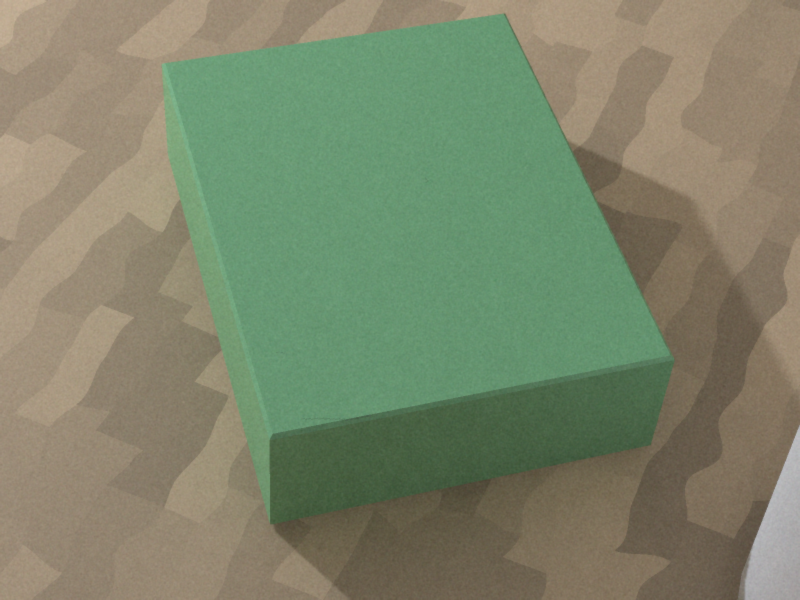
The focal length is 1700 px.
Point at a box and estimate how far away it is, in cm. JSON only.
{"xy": [406, 266], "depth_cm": 35.9}
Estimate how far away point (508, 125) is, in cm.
38.8
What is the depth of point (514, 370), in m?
0.34
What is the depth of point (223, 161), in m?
0.38
